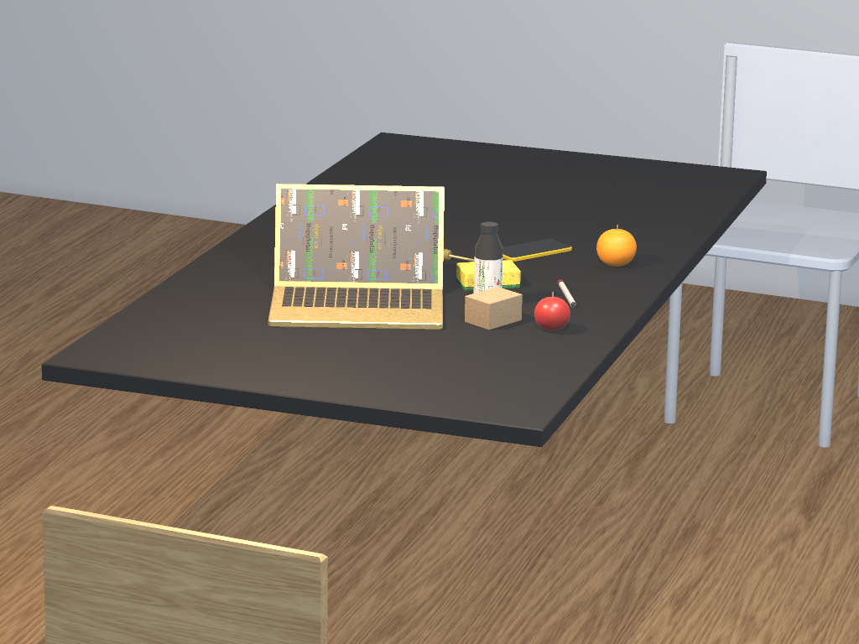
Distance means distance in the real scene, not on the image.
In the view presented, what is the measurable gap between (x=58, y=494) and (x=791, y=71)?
2.037 meters

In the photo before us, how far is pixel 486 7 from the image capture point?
770.9 centimetres

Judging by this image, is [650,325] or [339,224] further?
[650,325]

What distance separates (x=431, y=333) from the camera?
15.696ft

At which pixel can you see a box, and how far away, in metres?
(493, 308), 4.801 metres

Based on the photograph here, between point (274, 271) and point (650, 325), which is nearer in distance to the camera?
point (274, 271)

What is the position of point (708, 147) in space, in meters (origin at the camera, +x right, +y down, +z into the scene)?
(0.763, -0.478, 7.577)

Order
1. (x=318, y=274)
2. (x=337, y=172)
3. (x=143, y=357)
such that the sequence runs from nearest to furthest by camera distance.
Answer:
1. (x=143, y=357)
2. (x=318, y=274)
3. (x=337, y=172)

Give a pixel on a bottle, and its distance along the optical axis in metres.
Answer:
(488,259), 4.898 metres

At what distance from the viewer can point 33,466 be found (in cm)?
629.4

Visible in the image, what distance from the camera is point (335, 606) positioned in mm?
5587

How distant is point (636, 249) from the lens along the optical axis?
5173 mm

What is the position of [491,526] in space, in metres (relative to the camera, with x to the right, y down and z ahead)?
(0.135, 0.443, 6.007)

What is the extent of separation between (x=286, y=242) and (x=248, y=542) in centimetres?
135.8

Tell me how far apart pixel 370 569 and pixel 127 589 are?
6.579 ft

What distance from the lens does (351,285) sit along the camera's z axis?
498.7 cm

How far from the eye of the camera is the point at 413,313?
4.851 meters

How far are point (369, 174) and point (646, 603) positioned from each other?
105.4 cm

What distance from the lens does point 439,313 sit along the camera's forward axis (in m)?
4.853
